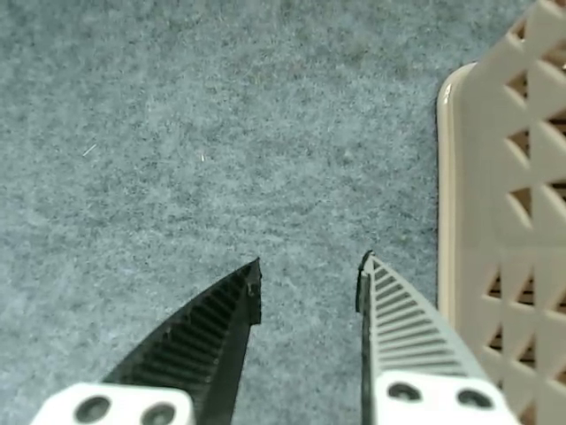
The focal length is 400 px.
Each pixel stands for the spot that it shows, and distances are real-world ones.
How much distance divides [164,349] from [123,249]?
0.070 metres

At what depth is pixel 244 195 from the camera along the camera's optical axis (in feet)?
0.494

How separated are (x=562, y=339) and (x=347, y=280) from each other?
0.072m

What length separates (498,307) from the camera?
0.112 m

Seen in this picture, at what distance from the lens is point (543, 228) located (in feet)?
0.305

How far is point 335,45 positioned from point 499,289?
0.345ft

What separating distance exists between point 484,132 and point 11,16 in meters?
0.182

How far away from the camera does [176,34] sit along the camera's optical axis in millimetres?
157

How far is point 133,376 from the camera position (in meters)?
0.080

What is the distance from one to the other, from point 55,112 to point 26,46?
3.0 cm

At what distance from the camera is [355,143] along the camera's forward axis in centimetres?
15.3

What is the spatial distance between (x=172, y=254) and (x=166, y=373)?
0.070 m

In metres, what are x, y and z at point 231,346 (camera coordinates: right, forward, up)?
(-0.013, 0.101, -0.034)

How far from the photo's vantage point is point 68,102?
0.155 m

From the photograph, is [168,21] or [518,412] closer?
[518,412]

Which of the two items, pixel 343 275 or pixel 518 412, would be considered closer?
pixel 518 412

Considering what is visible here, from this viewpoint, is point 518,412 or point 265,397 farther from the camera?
point 265,397

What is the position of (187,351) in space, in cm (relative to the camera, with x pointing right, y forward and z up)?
(-2.1, 9.1, -3.1)

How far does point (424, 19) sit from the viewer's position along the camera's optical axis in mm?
157

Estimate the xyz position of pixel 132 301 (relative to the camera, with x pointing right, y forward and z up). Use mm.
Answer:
(-55, 147, -33)

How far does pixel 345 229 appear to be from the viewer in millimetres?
150
